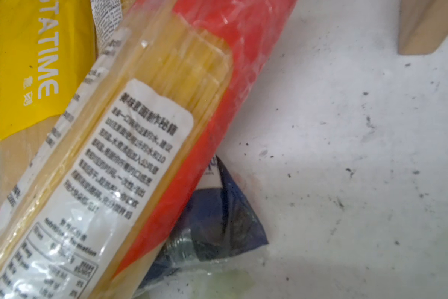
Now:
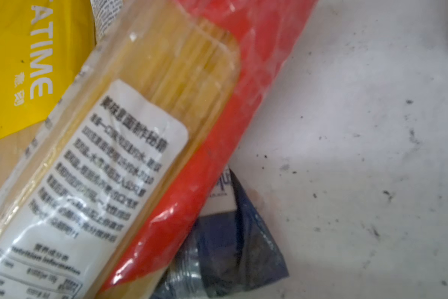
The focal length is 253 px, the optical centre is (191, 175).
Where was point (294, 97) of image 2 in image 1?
[270, 92]
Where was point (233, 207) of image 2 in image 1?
[219, 185]
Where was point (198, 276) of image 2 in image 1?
[190, 240]
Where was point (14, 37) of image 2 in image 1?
[23, 45]
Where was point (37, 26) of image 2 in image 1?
[44, 36]
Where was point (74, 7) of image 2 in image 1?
[77, 19]
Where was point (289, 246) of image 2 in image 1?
[268, 220]
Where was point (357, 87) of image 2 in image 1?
[323, 82]
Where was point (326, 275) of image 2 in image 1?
[300, 243]
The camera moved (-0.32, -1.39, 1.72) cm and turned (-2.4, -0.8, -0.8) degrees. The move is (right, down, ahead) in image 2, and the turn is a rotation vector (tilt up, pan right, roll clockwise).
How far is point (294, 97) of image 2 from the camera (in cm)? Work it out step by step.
Same point in image 1: (270, 92)
Lens distortion: small, but non-square pixels can throw off triangulation
Depth ~ 13.1 cm
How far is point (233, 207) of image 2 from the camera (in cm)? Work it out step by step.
Same point in image 1: (219, 185)
Lens distortion: small
Corrected for the turn = (219, 185) rotated by (2.4, 0.8, 0.8) degrees = (222, 175)
Shift in y = 175 - 207 = -32 px
Pixels from centre = 175 - 175 = 0 px
Depth = (focal length * move down - pixels from centre * move ahead) / shift = (253 * (-1.39) - 0 * 1.72) / (-32) = (-351.67 - 0) / (-32) = -351.67 / (-32) = 11.0 cm
